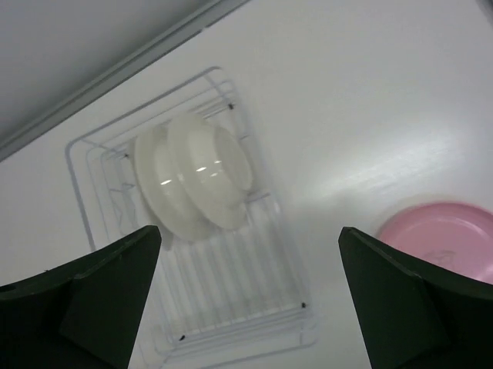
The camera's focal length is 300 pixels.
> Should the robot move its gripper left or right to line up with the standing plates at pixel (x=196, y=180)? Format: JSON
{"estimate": "left"}
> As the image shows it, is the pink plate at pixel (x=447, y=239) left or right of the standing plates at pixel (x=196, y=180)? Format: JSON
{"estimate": "right"}
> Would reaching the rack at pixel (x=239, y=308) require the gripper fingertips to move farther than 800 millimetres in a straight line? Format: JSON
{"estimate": false}
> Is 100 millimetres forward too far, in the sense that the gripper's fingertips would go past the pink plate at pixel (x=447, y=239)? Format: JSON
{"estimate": false}
